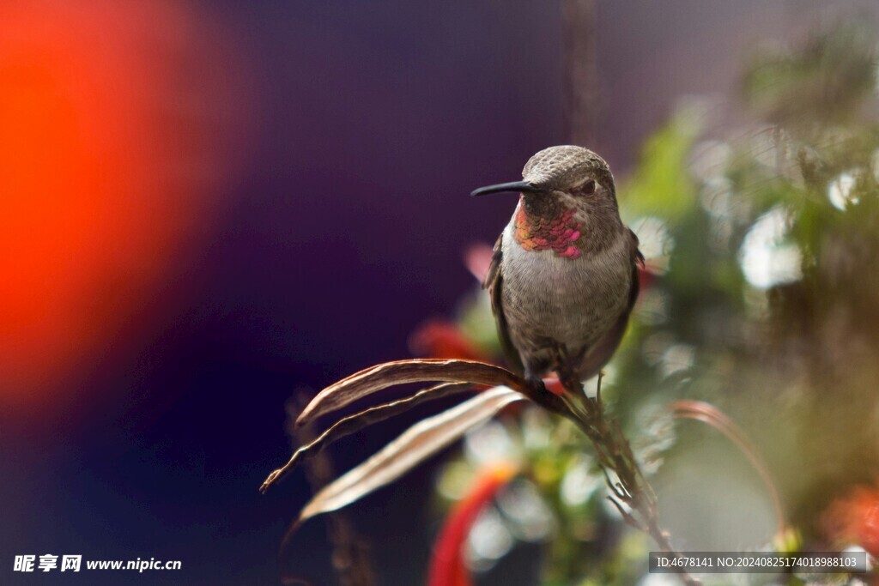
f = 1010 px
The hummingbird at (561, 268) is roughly 3.7 centimetres across.
